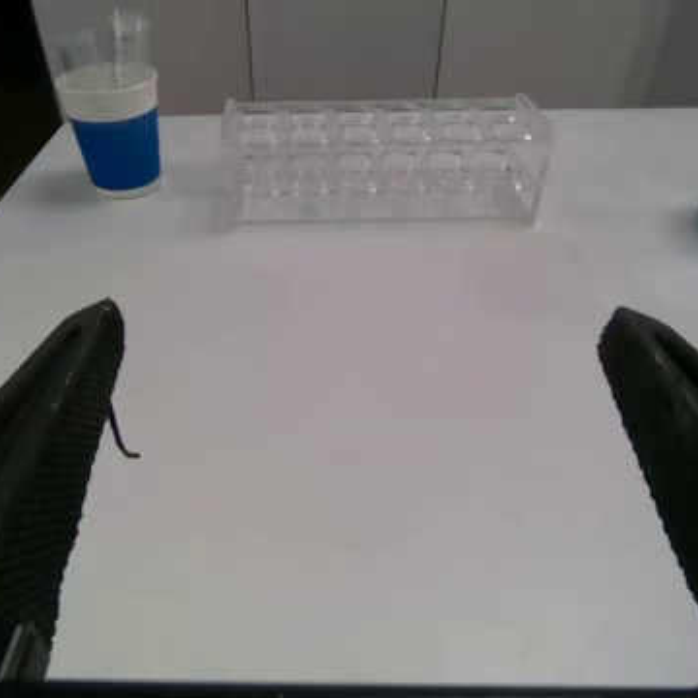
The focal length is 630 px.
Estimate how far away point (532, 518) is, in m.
0.286
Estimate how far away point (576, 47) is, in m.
1.105
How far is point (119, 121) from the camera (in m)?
0.481
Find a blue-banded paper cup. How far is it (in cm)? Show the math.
Pixel: (113, 113)
Opposite edges: (105, 64), (111, 196)
Size in the image = sqrt((111 - 105)**2 + (196 - 64)**2) = 132 px
Real size ~ 10.2 cm
Distance = focal length * real size / size in the image = 630 * 10.2 / 132 = 48.7 cm
